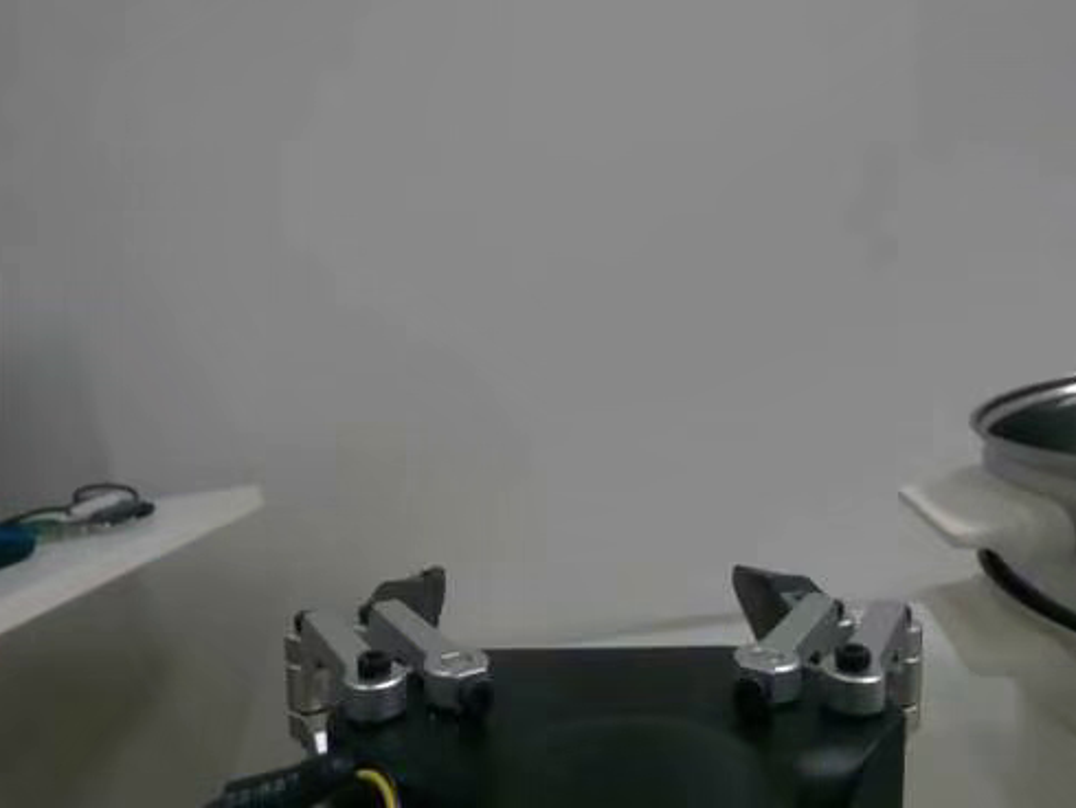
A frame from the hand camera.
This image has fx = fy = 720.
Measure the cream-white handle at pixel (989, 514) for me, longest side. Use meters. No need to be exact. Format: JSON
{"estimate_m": 0.08}
